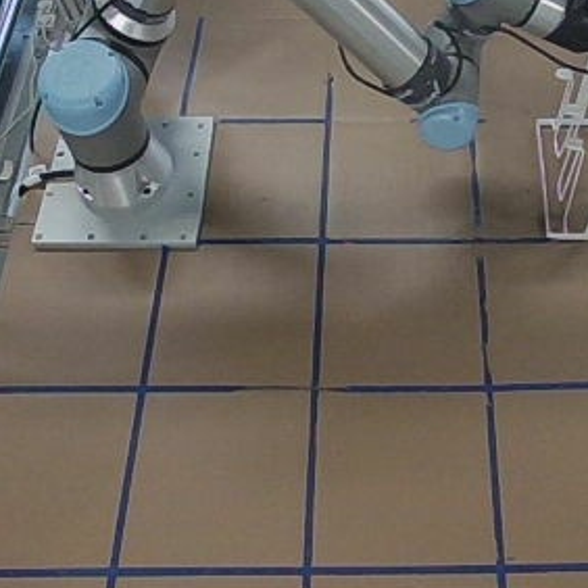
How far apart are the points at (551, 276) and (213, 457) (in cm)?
54.6
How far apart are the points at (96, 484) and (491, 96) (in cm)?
86.3
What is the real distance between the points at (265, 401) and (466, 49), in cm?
54.5
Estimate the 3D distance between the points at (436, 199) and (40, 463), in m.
0.681
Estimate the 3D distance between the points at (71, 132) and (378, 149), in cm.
46.7
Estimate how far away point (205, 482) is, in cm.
100.0
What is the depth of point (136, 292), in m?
1.140
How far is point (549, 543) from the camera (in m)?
0.958
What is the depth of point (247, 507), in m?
0.983
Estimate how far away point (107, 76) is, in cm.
103.0
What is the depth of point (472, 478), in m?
1.001
